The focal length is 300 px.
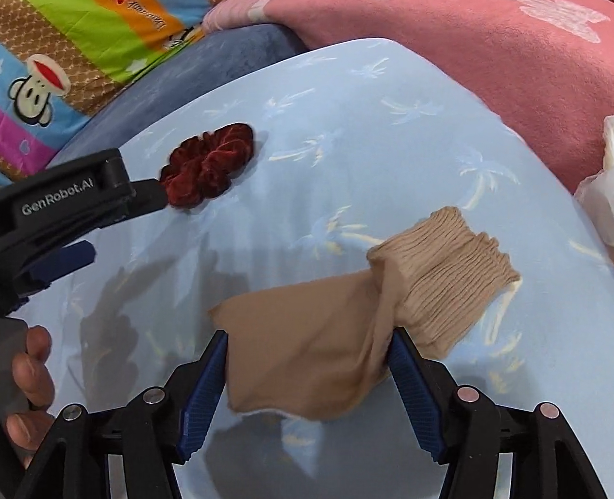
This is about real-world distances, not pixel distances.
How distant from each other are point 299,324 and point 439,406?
0.065m

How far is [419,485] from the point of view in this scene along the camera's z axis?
0.278ft

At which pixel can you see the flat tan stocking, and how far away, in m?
(332,324), 0.115 m

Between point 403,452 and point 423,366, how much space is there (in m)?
0.046

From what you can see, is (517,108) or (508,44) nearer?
(508,44)

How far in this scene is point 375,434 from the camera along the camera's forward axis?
0.103m

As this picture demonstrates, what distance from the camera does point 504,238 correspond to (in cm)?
12.9

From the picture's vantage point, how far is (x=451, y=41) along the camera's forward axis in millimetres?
271

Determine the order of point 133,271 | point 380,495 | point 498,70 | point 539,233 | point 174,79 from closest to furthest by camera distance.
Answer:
point 380,495 < point 539,233 < point 133,271 < point 498,70 < point 174,79

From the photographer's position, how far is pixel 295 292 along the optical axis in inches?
5.14

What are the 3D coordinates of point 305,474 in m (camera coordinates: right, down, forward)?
(-0.001, 0.095, 0.101)

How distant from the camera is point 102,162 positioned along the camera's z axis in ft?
0.272

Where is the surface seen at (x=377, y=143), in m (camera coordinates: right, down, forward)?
(0.048, -0.073, 0.193)

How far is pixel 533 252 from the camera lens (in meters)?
0.119

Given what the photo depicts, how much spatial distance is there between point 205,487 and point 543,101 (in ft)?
1.424

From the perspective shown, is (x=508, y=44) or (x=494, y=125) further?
(x=508, y=44)

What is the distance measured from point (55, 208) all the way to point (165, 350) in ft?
0.373

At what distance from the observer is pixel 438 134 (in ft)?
0.595
